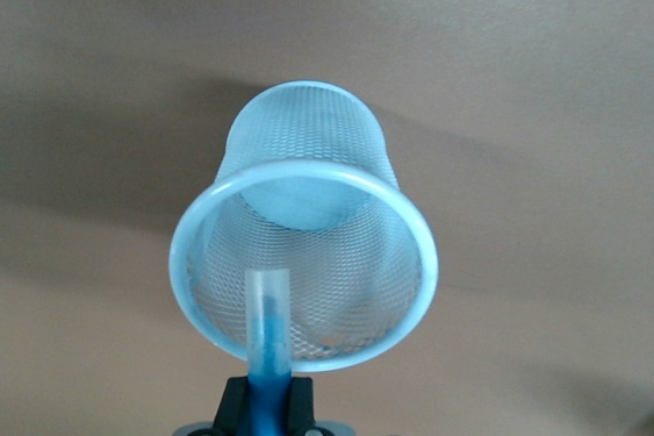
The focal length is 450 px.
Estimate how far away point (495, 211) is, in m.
0.24
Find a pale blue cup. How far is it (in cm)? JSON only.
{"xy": [302, 224], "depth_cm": 24.1}
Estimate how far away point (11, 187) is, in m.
0.24
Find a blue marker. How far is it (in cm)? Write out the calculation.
Position in the image: (270, 369)
Opposite edges: (250, 392), (286, 391)
Span in pixels = sqrt((286 - 250)^2 + (392 - 391)^2) = 36 px
Actual span: about 1.2 cm
Depth = focal length * actual span / span in pixels = 450 * 1.2 / 36 = 15.0 cm
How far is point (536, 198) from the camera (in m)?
0.23
